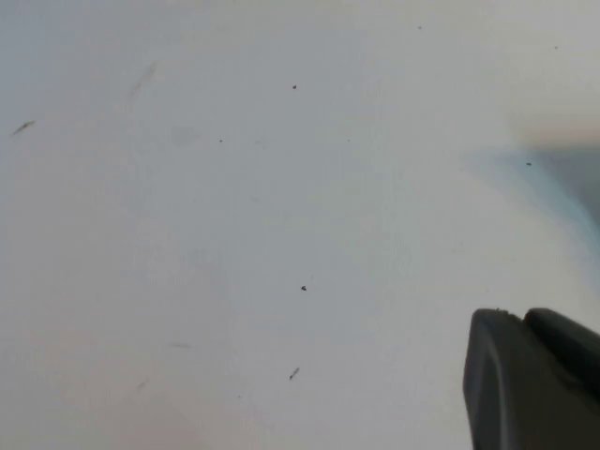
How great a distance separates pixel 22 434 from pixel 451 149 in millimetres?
305

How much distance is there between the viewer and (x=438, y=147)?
0.391 meters

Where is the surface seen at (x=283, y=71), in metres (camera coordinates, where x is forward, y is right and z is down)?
(0.482, -0.011, -0.137)

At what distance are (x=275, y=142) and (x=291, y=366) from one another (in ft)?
0.599

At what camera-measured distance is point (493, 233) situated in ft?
1.076

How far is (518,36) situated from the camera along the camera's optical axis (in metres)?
0.495

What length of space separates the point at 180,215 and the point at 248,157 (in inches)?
2.72

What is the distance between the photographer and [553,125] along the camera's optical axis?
396 millimetres

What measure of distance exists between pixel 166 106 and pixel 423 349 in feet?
0.926

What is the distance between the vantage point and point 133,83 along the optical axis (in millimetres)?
474

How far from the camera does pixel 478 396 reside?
0.109 m

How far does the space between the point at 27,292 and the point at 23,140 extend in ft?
0.482

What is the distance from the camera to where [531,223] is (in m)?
0.333

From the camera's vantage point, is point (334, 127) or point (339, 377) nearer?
point (339, 377)

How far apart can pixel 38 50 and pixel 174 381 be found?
37.8 centimetres

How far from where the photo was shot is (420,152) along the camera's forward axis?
1.273 feet

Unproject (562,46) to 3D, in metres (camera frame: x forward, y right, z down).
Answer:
(0.475, 0.221, -0.155)

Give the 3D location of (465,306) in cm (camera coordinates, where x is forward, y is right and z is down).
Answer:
(29.6, 8.8, 3.8)

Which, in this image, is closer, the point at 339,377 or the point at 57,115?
the point at 339,377

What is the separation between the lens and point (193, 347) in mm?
296
